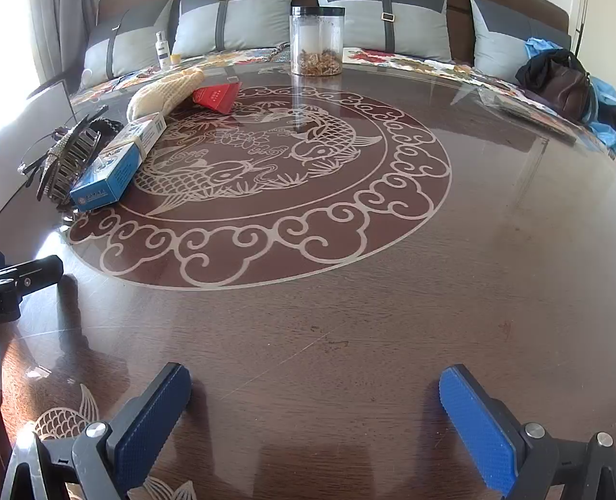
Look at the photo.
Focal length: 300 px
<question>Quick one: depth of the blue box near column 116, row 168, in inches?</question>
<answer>It's 7.4 inches away.</answer>
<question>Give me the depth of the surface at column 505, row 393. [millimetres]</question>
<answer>100 millimetres, roughly.</answer>
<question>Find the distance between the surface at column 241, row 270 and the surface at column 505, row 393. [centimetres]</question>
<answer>Just about 14.3 centimetres.</answer>
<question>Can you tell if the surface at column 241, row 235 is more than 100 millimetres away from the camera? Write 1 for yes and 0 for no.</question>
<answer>1</answer>
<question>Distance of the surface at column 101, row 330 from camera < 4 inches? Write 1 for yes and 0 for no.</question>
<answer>0</answer>
